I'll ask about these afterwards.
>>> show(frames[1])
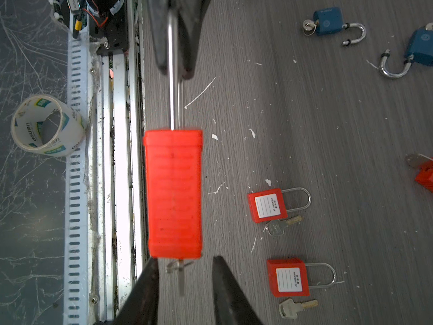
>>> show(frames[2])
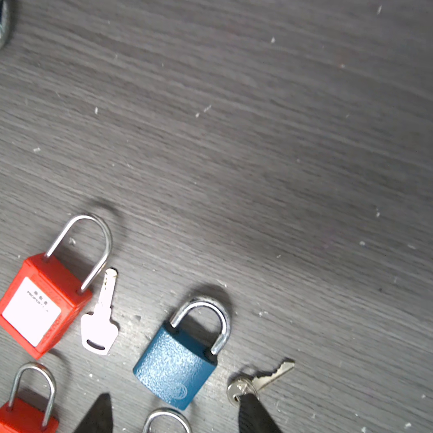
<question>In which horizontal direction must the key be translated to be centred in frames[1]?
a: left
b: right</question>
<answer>a</answer>
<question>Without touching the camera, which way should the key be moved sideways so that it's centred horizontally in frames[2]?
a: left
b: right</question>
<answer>b</answer>
